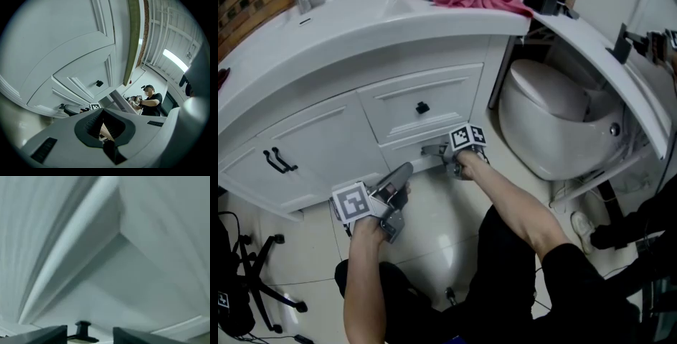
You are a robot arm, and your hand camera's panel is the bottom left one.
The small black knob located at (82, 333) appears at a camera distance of 4.2 inches.
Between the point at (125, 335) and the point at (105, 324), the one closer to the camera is the point at (125, 335).
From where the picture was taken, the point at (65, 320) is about 4.7 inches away.
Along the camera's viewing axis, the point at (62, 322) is 4.9 inches out.
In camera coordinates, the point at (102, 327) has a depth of 4.9 inches.
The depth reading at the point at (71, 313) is 4.2 inches.
